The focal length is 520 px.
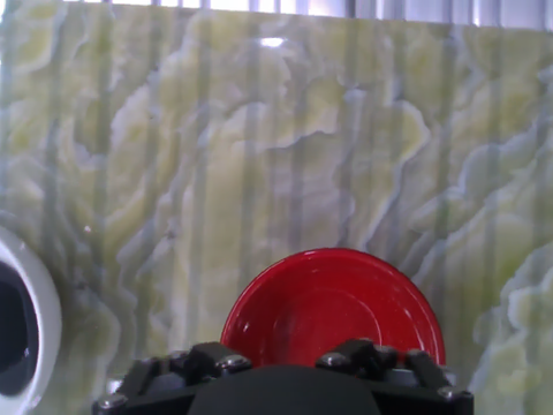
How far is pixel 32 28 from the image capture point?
430 millimetres

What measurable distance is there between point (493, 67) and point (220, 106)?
0.744 feet

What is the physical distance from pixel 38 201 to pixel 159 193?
9.7 centimetres

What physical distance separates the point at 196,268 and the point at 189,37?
188mm

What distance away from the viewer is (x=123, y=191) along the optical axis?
429 mm

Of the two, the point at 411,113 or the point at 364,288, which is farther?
the point at 411,113

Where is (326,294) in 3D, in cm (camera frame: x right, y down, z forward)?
(3.9, 6.8, 40.9)

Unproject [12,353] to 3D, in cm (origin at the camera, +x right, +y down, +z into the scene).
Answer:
(-18.8, 10.4, 38.0)

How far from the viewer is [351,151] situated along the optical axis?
1.394 feet

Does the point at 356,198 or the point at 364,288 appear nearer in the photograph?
the point at 364,288

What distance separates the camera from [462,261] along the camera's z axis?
0.423m

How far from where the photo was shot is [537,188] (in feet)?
1.385

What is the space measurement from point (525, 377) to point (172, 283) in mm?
298

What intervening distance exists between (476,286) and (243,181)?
0.209 metres

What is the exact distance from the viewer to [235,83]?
427 mm

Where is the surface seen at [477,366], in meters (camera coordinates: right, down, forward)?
(0.164, 0.129, 0.422)

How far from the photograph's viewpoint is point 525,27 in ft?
1.391

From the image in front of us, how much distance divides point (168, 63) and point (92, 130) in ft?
0.270

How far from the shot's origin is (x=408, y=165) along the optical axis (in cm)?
42.4

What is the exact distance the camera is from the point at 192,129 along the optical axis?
42.8cm

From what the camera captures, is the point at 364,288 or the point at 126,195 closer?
the point at 364,288
